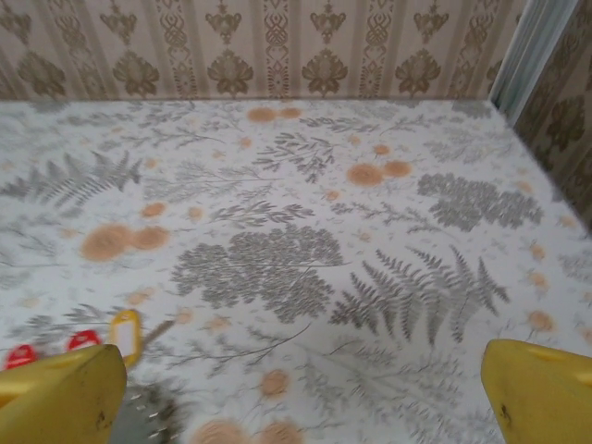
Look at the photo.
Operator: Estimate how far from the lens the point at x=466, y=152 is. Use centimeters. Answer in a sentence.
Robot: From where the picture was taken, the point at x=466, y=152 is about 45.1 cm away.
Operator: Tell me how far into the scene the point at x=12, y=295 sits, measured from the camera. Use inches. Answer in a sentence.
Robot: The point at x=12, y=295 is at a depth of 12.1 in.
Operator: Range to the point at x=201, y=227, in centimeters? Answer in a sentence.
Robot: The point at x=201, y=227 sits 36.4 cm from the camera.
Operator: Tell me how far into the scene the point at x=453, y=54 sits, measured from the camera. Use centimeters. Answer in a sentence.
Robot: The point at x=453, y=54 sits 52.9 cm from the camera.
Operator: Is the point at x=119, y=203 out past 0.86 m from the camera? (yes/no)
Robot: No.
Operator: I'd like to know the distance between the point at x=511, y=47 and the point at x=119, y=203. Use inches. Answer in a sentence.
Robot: Taking depth into account, the point at x=511, y=47 and the point at x=119, y=203 are 22.4 in apart.
